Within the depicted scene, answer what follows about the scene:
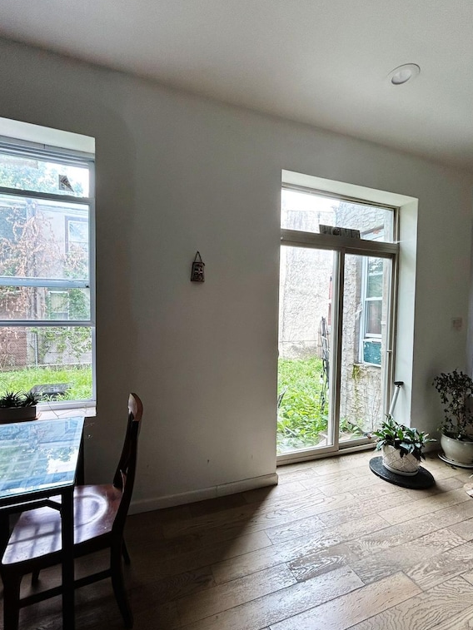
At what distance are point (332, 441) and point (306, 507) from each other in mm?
896

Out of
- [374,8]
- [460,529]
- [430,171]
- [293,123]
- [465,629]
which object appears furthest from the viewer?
[430,171]

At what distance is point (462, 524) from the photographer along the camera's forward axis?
1817mm

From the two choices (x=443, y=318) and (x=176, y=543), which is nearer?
(x=176, y=543)

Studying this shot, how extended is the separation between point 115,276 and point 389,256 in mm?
2663

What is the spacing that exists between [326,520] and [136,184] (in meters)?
2.50

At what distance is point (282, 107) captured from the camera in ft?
7.00

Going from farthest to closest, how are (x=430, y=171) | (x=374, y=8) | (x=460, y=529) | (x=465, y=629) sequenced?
1. (x=430, y=171)
2. (x=460, y=529)
3. (x=374, y=8)
4. (x=465, y=629)

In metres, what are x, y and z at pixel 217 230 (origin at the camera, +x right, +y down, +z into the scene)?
(-0.14, -0.59, 2.04)

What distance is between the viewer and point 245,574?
4.54ft

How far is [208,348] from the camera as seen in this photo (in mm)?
2011

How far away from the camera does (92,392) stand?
195 cm

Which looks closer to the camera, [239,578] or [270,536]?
[239,578]

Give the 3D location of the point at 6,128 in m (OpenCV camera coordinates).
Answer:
(-1.37, -1.10, 1.69)

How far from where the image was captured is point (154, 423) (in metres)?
1.86

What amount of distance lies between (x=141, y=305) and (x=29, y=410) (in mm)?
894

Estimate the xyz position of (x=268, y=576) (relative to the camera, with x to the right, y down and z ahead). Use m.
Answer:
(0.16, 1.34, 1.38)

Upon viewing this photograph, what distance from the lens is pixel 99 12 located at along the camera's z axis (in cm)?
147

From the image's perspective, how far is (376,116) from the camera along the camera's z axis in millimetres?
2276

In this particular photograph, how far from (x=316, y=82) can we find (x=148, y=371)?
2.17 metres

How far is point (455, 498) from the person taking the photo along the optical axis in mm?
2106

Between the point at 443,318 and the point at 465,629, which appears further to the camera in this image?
the point at 443,318

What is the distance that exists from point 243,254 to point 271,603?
198cm
